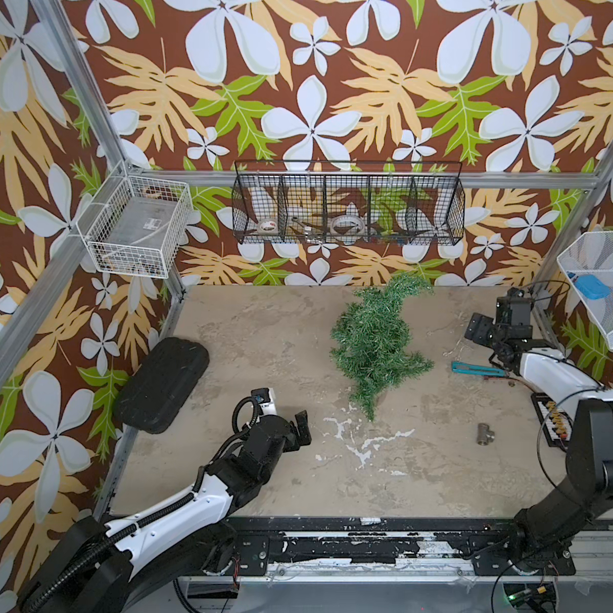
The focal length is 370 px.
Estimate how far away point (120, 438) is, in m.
0.960
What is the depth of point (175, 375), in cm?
95.4
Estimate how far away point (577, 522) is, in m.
0.565
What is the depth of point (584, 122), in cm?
86.8
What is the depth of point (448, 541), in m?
0.776
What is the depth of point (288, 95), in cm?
81.4
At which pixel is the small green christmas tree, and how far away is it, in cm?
(372, 336), 70.1 cm
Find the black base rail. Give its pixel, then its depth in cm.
(495, 546), 76.5 cm
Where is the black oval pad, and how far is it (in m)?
(149, 399), 0.909 m
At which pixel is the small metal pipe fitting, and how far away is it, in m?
(485, 435), 0.901 m
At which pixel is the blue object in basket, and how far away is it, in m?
(590, 285), 0.877 m
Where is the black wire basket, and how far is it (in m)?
(283, 203), 0.984 m
